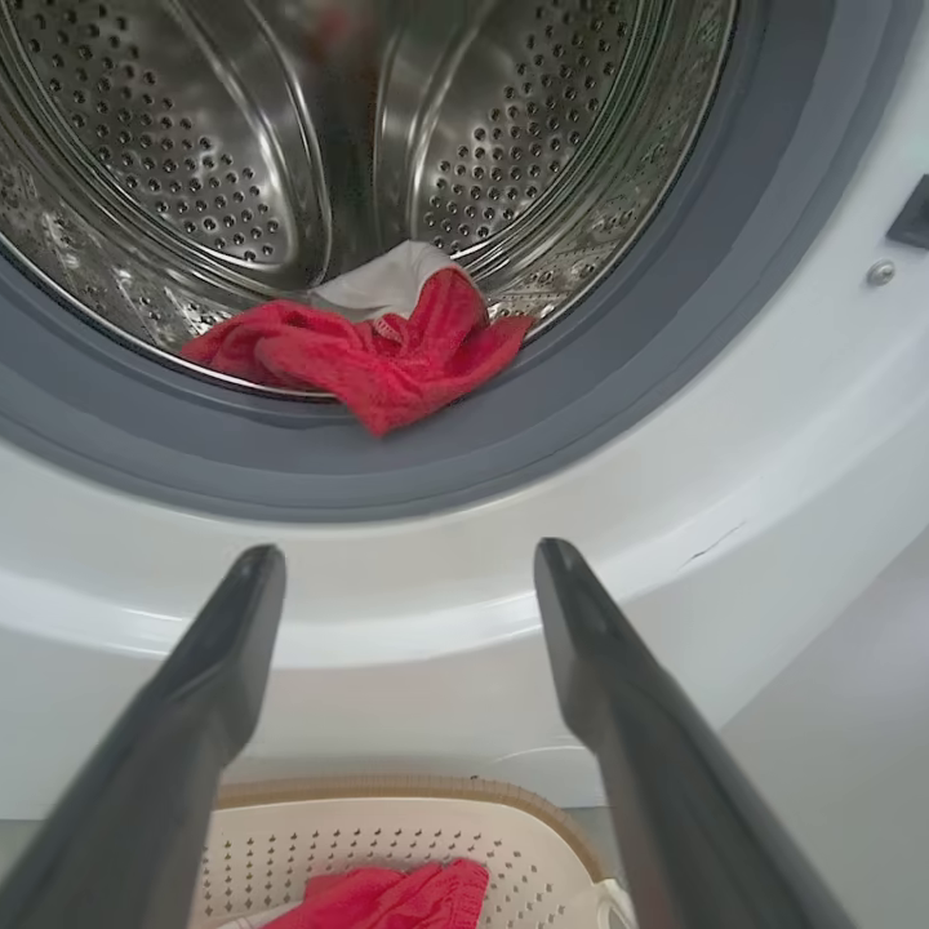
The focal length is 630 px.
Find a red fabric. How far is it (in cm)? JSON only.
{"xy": [374, 898], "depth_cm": 38.7}
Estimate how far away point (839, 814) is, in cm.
57.1
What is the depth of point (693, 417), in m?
0.26
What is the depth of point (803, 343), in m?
0.24
